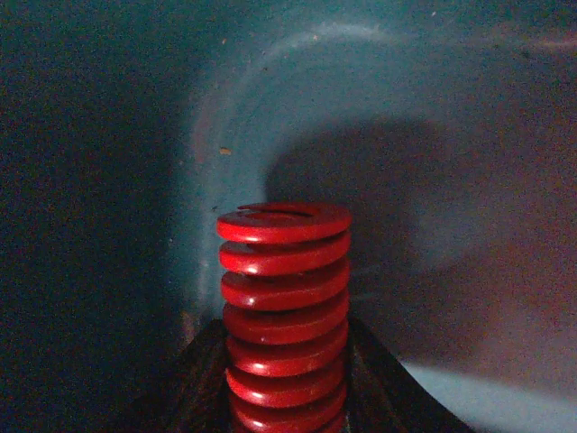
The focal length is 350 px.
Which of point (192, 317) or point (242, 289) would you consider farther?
point (192, 317)

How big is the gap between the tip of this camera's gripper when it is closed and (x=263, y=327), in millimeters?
26

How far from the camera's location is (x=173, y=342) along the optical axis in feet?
0.354

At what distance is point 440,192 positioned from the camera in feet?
0.271

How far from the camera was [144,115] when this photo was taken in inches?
3.21

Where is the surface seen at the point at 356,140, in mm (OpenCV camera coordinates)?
(17, -18, 85)

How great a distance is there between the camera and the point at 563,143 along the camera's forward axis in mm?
75

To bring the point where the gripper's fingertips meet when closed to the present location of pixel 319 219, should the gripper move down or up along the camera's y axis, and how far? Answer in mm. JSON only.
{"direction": "up", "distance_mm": 32}

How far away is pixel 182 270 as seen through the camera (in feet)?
0.341

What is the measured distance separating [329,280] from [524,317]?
4.9 centimetres

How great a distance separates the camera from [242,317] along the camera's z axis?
0.248ft

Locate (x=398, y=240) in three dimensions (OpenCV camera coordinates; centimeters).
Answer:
(2.8, 0.6, 8.8)

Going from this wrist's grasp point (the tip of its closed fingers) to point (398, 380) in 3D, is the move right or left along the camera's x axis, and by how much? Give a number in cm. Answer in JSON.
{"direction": "right", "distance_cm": 1.9}

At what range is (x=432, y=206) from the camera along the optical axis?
84 mm

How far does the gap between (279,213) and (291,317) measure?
26 mm

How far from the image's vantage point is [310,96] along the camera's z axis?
8.5 centimetres

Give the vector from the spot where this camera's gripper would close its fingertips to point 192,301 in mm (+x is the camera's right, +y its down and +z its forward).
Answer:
(-30, -6, 12)

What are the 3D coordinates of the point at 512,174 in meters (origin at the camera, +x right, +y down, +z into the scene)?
(0.051, -0.009, 0.078)

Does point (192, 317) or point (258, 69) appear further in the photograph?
point (192, 317)

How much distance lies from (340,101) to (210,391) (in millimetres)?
70

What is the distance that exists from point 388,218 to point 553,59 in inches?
1.86

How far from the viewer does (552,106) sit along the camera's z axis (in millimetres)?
74

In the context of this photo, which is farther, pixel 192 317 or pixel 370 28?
pixel 192 317

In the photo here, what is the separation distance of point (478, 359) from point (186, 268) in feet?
0.272

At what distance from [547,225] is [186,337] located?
10.3 centimetres
